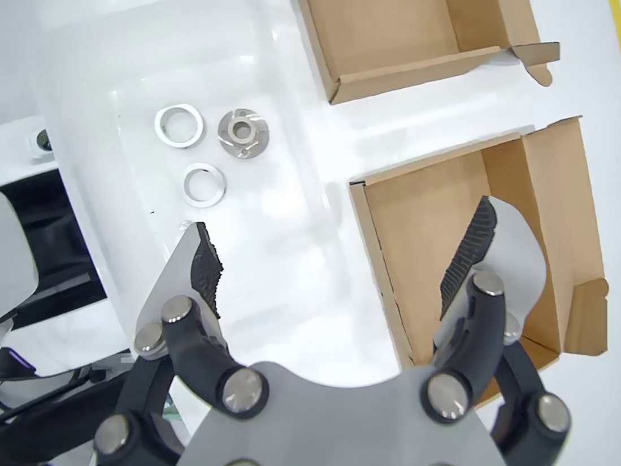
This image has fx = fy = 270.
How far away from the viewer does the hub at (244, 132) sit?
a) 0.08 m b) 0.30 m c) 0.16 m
b
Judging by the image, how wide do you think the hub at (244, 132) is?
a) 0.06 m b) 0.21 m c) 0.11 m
a
